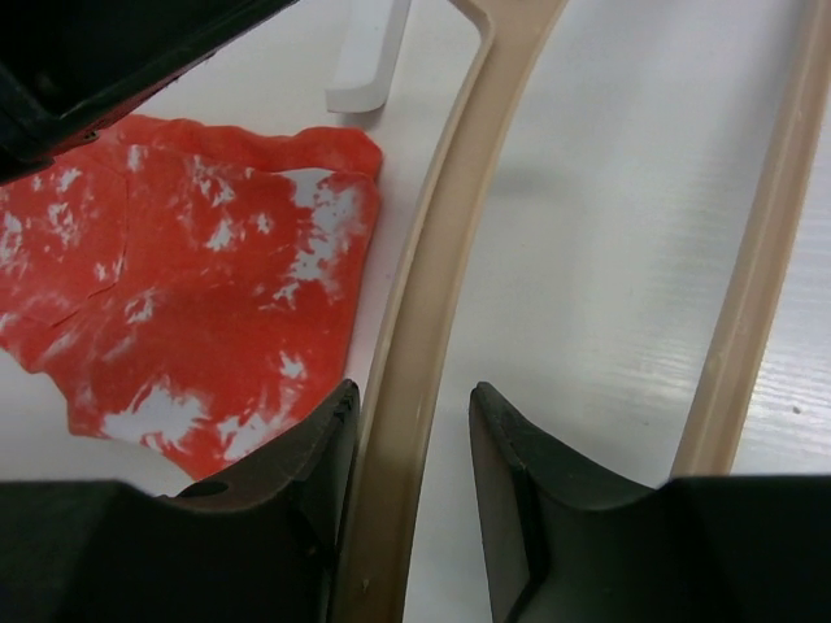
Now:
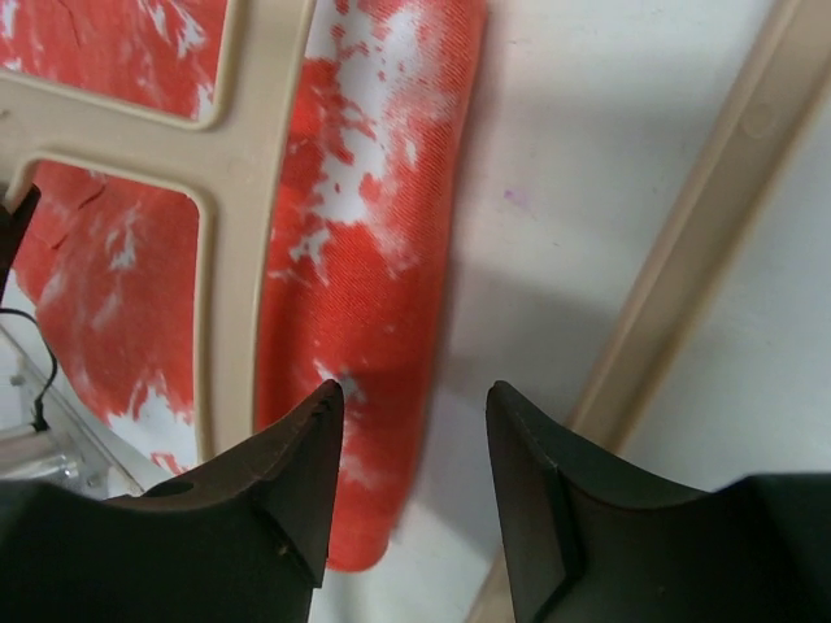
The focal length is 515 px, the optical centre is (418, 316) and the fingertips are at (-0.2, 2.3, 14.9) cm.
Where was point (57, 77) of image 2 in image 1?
[99, 215]
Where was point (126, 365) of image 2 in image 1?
[133, 377]
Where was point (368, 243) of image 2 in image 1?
[319, 287]
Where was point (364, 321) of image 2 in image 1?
[313, 327]
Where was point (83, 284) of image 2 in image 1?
[98, 336]
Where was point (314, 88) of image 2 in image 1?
[298, 220]
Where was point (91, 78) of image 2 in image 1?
[132, 216]
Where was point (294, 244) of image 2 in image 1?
[276, 292]
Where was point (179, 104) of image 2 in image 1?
[204, 229]
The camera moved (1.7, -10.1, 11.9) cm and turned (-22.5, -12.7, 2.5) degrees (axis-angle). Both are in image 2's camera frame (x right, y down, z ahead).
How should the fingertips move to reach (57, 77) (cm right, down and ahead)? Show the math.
Same point in image 1: (99, 215)
Lens distortion: small
Corrected for the turn = (99, 215) rotated by (22.5, 12.7, -2.5) degrees = (196, 14)
Parallax in x = 196 - 57 = 139 px
Pixels from centre = 196 - 418 = -222 px
Depth = (focal length × move right - pixels from centre × move ahead) / parallax = (515 × 1.7 - (-222) × 11.9) / 139 = (875.5 - (-2641.8)) / 139 = 3517.3 / 139 = 25.3 cm
Right of the camera ≈ -17.9 cm
Down from the camera ≈ -11.9 cm
Offset = (right, down, depth) - fingertips = (-17.9, -11.9, 25.3) - (-0.2, 2.3, 14.9) = (-17.7, -14.2, 10.4) cm
Between the fingers? no
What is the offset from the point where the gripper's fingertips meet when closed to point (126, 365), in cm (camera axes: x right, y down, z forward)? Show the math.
Same point in image 1: (133, 377)
Lens distortion: small
Corrected for the turn = (133, 377) rotated by (22.5, 12.7, -2.5) degrees = (262, 183)
Parallax in y = 183 - 365 = -182 px
Pixels from centre = 183 - 316 = -133 px
Depth = (focal length × move down - pixels from centre × move ahead) / parallax = (515 × (-10.1) - (-133) × 11.9) / (-182) = (-5201.5 - (-1582.7)) / (-182) = -3618.8 / (-182) = 19.9 cm
Right of the camera = (x - centre x) × depth / focal length = (126 - 418) × 19.9 / 515 = -11.3 cm
Down from the camera = (y - centre y) × depth / focal length = (365 - 316) × 19.9 / 515 = 1.9 cm
Offset = (right, down, depth) - fingertips = (-11.3, 1.9, 19.9) - (-0.2, 2.3, 14.9) = (-11.1, -0.4, 5.0) cm
Between the fingers? no
